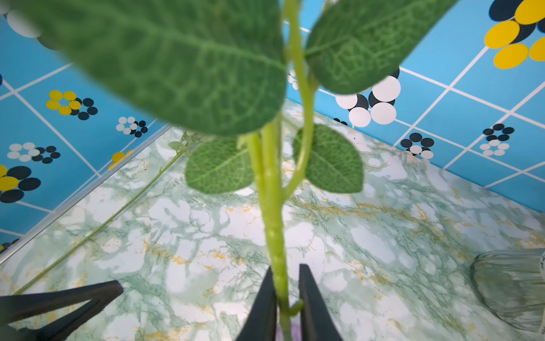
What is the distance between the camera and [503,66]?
294mm

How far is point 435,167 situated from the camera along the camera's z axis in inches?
17.91

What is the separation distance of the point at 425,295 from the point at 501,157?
0.969ft

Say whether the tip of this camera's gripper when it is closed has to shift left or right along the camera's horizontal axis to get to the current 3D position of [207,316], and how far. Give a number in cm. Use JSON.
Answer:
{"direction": "left", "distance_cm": 12.0}

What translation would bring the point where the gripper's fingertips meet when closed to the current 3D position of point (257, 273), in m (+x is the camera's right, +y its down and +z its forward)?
(-0.044, 0.123, 0.237)

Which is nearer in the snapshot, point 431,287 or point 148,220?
point 431,287

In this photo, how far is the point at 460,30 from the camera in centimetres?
29.2

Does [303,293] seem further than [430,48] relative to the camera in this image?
No

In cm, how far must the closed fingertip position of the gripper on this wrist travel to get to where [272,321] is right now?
3.4

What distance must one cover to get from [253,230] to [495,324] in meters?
0.416

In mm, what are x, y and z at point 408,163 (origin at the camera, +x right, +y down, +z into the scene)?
(300, -6, 459)

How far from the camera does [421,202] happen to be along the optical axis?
16.04 inches

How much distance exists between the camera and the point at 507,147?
35.9 cm

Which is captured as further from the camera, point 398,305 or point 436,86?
point 436,86

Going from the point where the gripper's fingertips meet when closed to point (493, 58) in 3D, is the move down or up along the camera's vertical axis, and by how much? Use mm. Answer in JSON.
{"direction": "up", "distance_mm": 207}

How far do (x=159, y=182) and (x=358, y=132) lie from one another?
0.499 meters

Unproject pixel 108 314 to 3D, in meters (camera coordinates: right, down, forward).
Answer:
(-0.275, 0.216, 0.299)

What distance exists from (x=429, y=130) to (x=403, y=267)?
271 millimetres

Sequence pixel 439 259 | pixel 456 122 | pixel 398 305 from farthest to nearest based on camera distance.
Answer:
pixel 456 122
pixel 439 259
pixel 398 305

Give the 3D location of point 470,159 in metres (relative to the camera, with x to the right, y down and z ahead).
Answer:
(0.401, -0.013, 0.408)

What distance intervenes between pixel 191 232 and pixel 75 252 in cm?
20.5

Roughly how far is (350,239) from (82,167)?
2.020 feet

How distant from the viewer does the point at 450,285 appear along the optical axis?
12.89 inches

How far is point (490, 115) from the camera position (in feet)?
1.117

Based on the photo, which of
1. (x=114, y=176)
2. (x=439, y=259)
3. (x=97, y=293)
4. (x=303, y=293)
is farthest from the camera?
(x=114, y=176)

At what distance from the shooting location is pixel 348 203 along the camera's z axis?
404mm

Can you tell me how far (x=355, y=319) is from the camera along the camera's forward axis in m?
0.300
